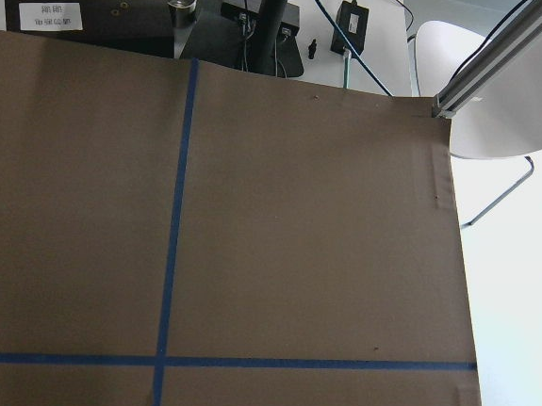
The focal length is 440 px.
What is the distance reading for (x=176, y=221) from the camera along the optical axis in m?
0.539

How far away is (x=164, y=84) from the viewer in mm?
598

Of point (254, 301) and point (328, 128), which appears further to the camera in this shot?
point (328, 128)

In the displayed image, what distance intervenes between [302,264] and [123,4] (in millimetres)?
473

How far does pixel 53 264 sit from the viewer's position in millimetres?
492

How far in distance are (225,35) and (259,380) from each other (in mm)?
531

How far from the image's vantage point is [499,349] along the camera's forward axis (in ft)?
5.091

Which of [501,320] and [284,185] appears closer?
[284,185]

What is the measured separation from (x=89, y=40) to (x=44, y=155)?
0.205 meters

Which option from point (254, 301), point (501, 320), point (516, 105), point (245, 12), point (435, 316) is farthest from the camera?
point (501, 320)

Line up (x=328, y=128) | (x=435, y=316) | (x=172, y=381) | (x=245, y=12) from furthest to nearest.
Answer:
(x=245, y=12) → (x=328, y=128) → (x=435, y=316) → (x=172, y=381)

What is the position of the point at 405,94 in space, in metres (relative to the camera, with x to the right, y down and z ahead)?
(0.254, -0.204, 0.816)

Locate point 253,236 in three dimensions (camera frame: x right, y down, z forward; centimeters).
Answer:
(-2.3, 4.3, 55.4)

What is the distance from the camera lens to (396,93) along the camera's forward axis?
81.0cm

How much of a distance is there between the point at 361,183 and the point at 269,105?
6.79 inches

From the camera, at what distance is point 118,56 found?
1.956 feet

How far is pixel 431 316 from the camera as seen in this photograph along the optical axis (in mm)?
570

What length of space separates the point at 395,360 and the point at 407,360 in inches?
0.68

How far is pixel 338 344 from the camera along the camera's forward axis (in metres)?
0.531

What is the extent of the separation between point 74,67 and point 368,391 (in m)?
0.553

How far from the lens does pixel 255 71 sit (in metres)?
0.695

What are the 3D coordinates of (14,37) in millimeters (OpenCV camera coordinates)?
(-331, -215, 573)
